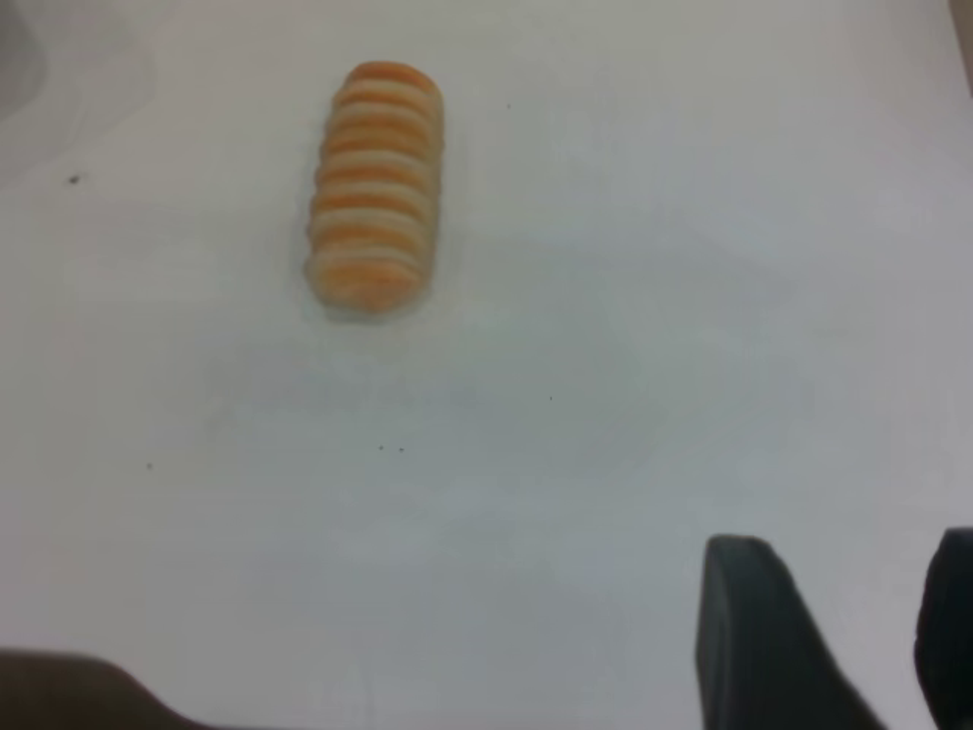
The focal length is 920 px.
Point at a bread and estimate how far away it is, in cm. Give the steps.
Location: (373, 227)
Edge pixels: (315, 180), (439, 194)
Size in the image = sqrt((439 - 315)**2 + (194 - 180)**2) = 125 px
True size ~ 6.3 cm
Depth = focal length * true size / size in the image = 920 * 6.3 / 125 = 46.4 cm
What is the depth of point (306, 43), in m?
0.55
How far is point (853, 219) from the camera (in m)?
0.52
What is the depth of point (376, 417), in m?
0.45
